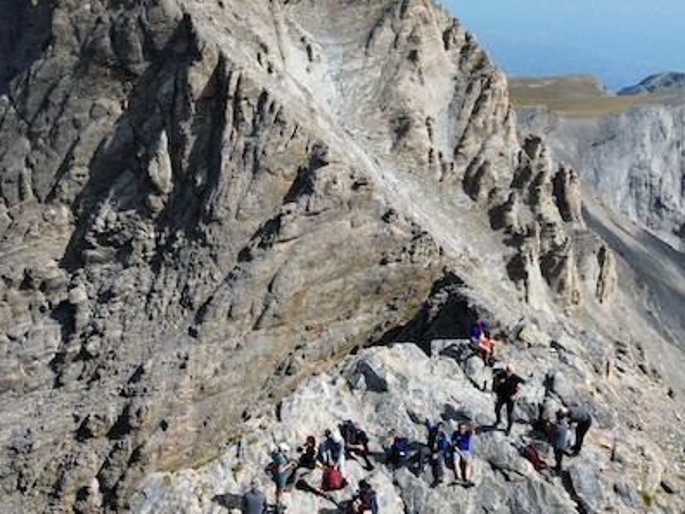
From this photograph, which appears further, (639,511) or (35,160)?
(35,160)

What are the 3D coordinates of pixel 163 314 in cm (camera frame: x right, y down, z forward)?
(-993, 315, 3937)

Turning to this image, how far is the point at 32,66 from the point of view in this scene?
48.1 metres

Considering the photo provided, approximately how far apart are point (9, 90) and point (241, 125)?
1929 cm

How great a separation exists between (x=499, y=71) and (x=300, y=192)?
31.6 meters

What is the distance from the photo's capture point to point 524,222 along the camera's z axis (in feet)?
193

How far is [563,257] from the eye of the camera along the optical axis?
57339mm

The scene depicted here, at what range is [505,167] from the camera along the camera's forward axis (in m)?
60.8

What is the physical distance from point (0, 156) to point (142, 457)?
80.5 ft

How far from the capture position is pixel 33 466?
36706 millimetres

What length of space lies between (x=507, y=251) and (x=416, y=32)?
2120cm

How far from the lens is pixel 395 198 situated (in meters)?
43.7

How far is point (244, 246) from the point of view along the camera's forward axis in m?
40.0

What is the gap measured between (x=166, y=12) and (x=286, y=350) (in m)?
23.7

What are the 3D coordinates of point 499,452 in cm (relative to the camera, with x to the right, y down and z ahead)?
(551, 691, 2637)

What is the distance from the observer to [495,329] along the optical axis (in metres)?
34.2

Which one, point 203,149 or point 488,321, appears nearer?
point 488,321

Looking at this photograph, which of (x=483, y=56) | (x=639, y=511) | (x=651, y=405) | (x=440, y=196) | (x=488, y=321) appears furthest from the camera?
(x=483, y=56)

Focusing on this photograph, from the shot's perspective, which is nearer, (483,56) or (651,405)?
(651,405)

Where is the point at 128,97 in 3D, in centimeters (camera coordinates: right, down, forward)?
(-1416, -1056, 4628)

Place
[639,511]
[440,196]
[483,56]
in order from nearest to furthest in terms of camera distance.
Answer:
[639,511], [440,196], [483,56]

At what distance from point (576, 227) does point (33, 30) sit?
53129mm

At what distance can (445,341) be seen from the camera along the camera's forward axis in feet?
107
